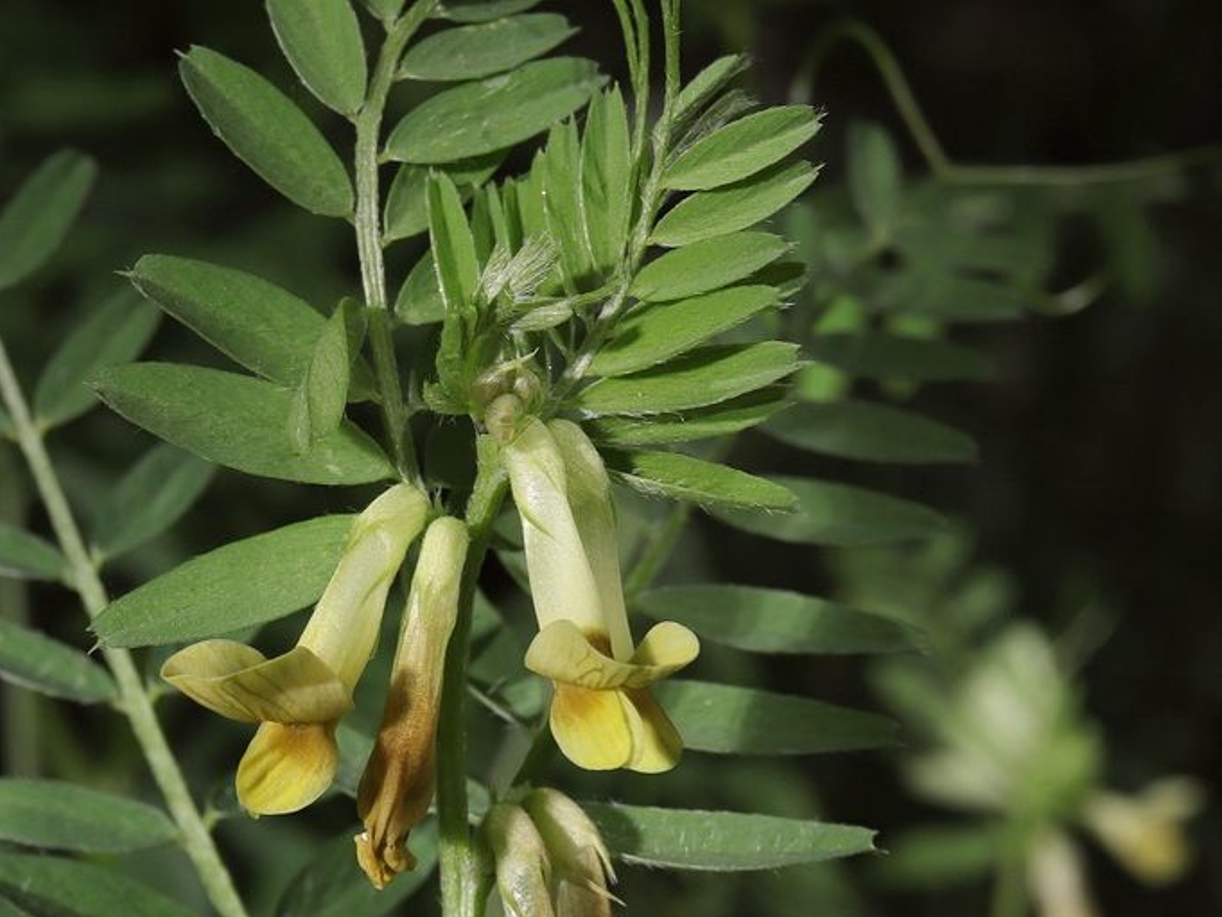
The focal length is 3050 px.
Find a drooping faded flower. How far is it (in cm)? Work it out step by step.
Location: (413, 707)
Endpoints: (375, 883), (445, 515)
Size in the image = sqrt((445 - 375)**2 + (883 - 515)**2) = 375 px
Actual size ~ 1.9 cm
Depth = focal length * actual size / size in the image = 3050 * 1.9 / 375 = 15.5 cm
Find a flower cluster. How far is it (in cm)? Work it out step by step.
Location: (415, 684)
Endpoints: (243, 758), (621, 576)
Size in the image = sqrt((621 - 243)**2 + (758 - 576)**2) = 420 px
Actual size ~ 2.1 cm
Depth = focal length * actual size / size in the image = 3050 * 2.1 / 420 = 15.2 cm
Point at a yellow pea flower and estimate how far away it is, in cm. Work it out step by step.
Location: (589, 609)
Endpoints: (532, 417), (636, 767)
Size in the image = sqrt((636 - 532)**2 + (767 - 417)**2) = 365 px
Actual size ~ 1.8 cm
Depth = focal length * actual size / size in the image = 3050 * 1.8 / 365 = 15.0 cm
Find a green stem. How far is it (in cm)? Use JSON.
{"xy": [192, 817], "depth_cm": 18.2}
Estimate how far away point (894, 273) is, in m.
0.23
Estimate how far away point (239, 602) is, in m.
0.16
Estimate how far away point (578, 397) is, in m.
0.16
